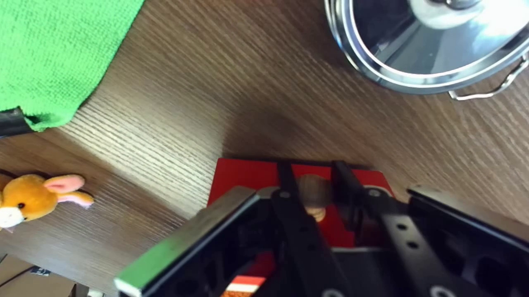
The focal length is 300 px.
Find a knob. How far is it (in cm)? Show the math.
Location: (315, 191)
Edges: (312, 174), (319, 221)
Span in pixels = √((319 - 312)² + (221 - 174)²) = 48 px
True span ≈ 2.5 cm
Depth = focal length · true span / span in pixels = 300 · 2.5 / 48 = 15.6 cm
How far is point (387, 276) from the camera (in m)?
0.09
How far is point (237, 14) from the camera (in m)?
0.17
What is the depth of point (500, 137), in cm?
20.3
